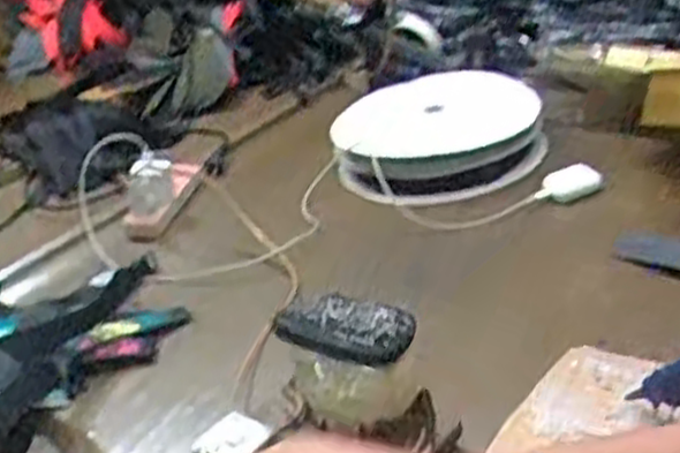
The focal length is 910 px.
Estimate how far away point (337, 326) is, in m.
0.619
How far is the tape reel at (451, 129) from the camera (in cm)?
109.6
